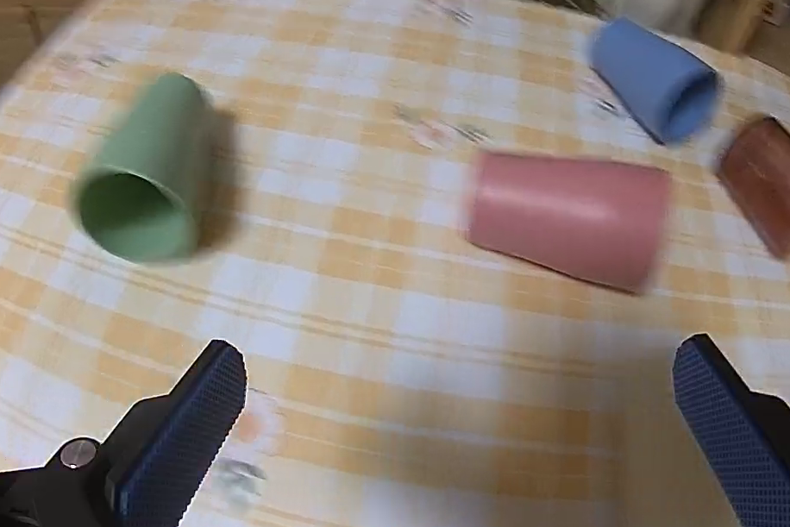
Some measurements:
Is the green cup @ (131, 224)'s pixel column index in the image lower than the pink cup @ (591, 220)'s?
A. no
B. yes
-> B. yes
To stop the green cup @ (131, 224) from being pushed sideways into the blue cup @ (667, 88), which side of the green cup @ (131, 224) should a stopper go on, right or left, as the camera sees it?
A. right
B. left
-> A. right
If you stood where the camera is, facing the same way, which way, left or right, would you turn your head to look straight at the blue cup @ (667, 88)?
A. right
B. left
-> A. right
